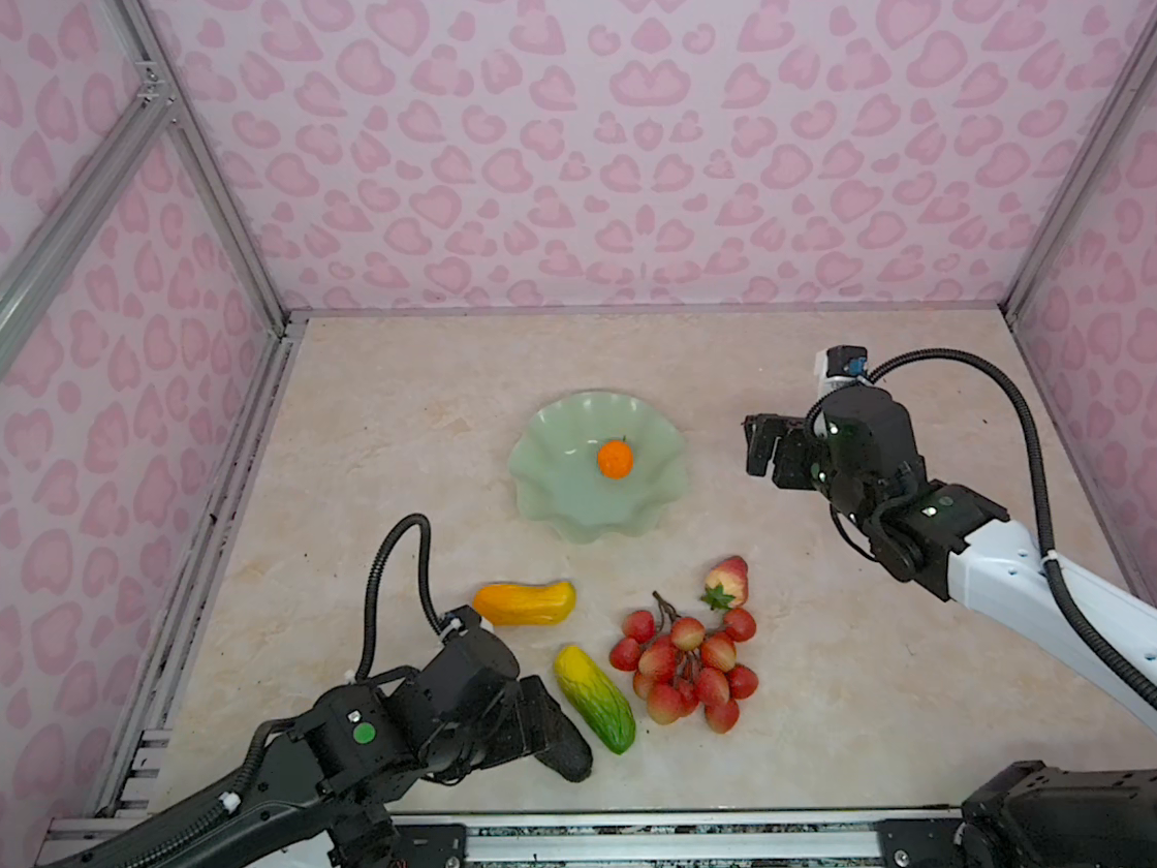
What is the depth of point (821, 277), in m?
1.232
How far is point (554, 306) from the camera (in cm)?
126.1
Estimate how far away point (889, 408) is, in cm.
62.4
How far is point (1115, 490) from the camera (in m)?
1.052
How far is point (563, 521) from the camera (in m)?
0.987
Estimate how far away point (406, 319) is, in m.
1.238
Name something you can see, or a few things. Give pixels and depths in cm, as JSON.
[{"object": "red fake strawberry", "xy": [726, 582], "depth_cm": 89.0}]
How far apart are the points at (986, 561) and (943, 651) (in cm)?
39.5
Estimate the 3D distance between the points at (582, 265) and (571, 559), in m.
0.474
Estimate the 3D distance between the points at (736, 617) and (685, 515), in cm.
15.9
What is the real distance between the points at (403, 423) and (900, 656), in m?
0.708
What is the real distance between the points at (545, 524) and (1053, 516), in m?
0.592
